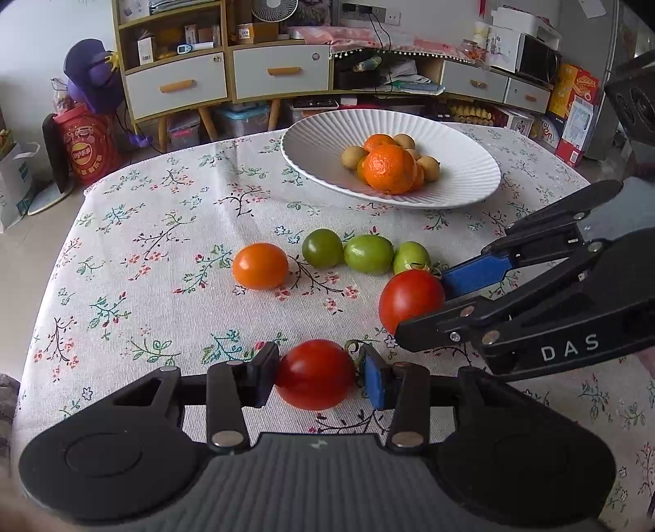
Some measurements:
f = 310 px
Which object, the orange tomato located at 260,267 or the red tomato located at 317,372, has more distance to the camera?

the orange tomato

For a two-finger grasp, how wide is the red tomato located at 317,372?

3.6 cm

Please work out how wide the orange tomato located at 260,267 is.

3.5 cm

